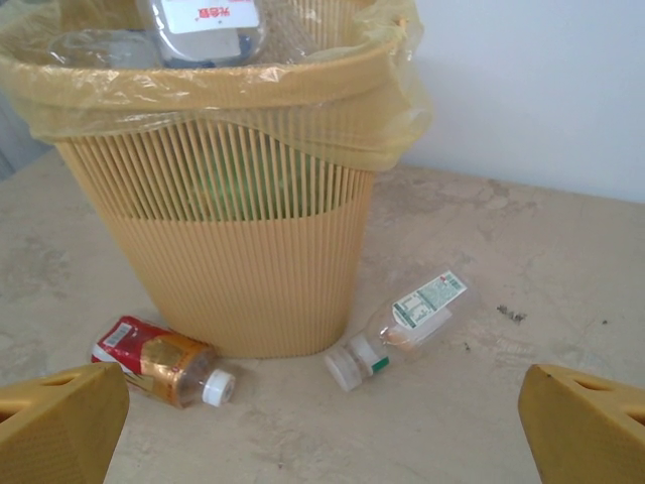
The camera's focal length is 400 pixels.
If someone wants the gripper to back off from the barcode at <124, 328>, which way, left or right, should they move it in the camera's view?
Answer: right
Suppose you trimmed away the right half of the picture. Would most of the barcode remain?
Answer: yes
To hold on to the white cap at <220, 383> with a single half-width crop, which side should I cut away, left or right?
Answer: right
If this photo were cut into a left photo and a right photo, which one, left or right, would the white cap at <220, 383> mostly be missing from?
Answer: right
